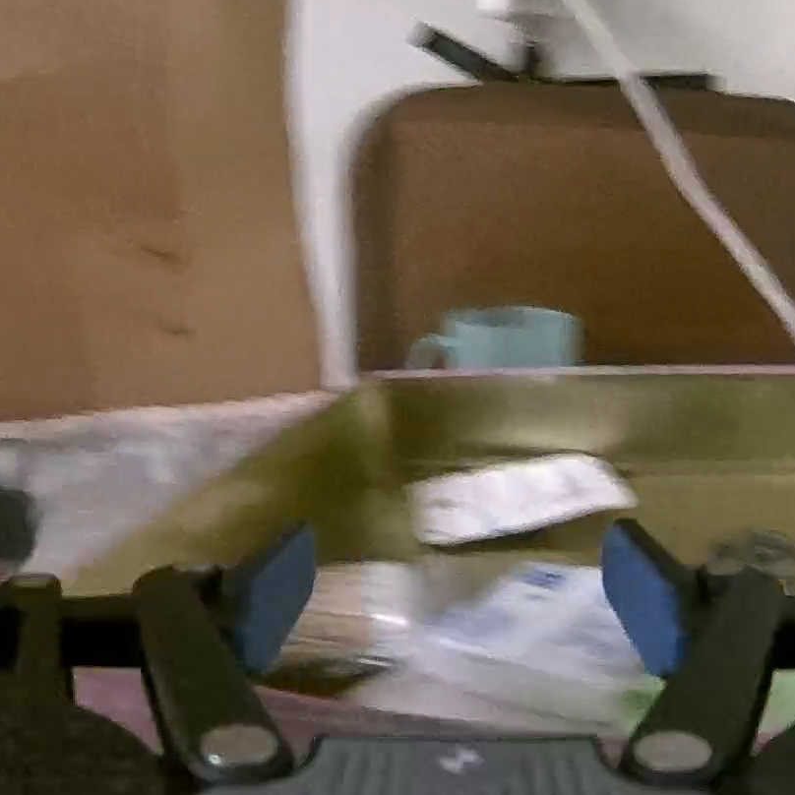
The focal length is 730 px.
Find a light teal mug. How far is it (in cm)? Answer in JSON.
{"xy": [513, 338], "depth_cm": 46.8}
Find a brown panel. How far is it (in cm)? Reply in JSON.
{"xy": [571, 223], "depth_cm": 48.9}
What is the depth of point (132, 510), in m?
0.41
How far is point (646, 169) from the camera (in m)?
0.49
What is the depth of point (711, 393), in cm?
41.3
